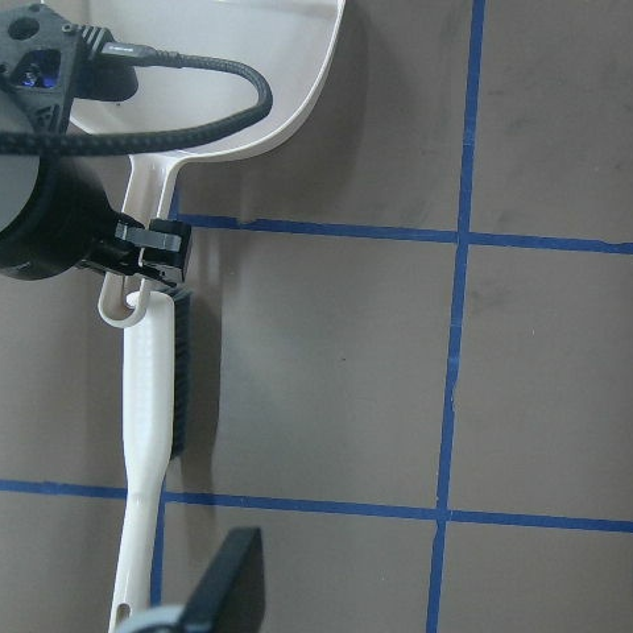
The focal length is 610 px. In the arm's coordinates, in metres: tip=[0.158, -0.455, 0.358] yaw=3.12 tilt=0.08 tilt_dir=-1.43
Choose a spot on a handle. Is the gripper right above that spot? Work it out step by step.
Handle: pixel (148, 342)
Going straight down, the gripper lands at: (423, 380)
Gap right in the picture ≈ -0.209 m
Gap up in the picture ≈ 0.038 m
Picture right, in the arm's axes = (cos(yaw), sin(yaw)) = (cos(3.12), sin(3.12)) = (-1.000, 0.022)
Picture up, in the arm's axes = (-sin(yaw), cos(yaw)) = (-0.022, -1.000)
Move = gap right × picture right + gap up × picture up = -0.209 × (-1.000, 0.022) + 0.038 × (-0.022, -1.000) = (0.208, -0.043) m
Goal = tip + move = (0.158, -0.455) + (0.208, -0.043) = (0.366, -0.498) m
Distance to move = √(0.208² + (-0.043)²) = 0.212 m
Lined up (within 0.02 m)? 0.212 ≥ 0.02, so no
